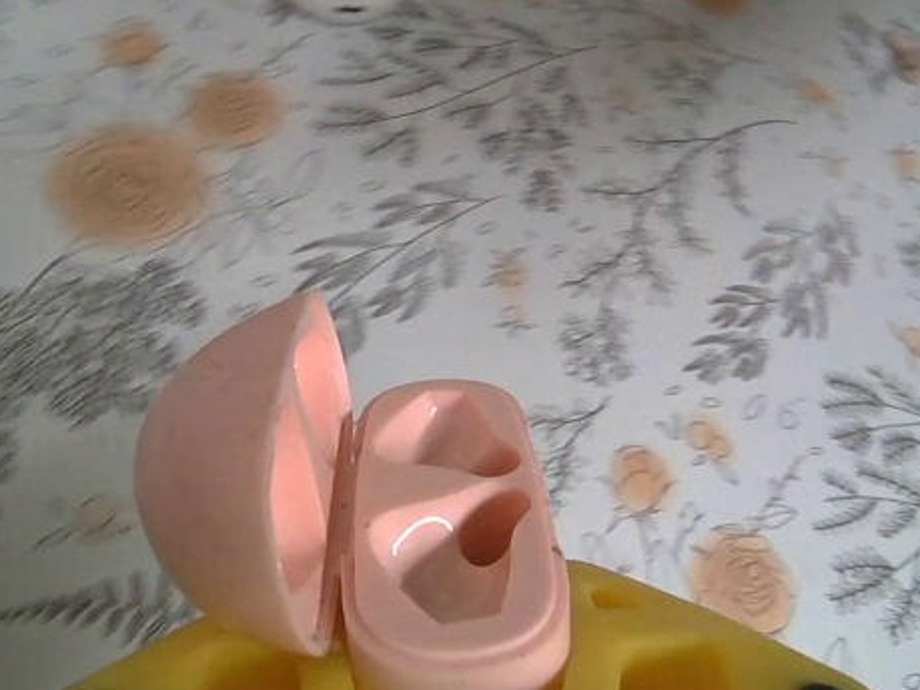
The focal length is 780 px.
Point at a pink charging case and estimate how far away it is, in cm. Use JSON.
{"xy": [287, 512], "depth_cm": 6.3}
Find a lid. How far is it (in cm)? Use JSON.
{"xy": [243, 452], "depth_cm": 6.2}
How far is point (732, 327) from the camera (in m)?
0.248
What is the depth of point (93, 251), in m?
0.204
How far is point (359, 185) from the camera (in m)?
0.237
